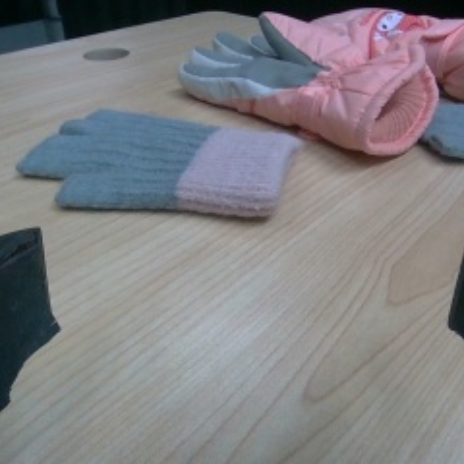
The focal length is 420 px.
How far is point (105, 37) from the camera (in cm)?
51.5
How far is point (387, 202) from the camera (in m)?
0.227
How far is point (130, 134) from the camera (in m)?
0.268
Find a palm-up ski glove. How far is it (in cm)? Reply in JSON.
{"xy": [327, 82], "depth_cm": 26.8}
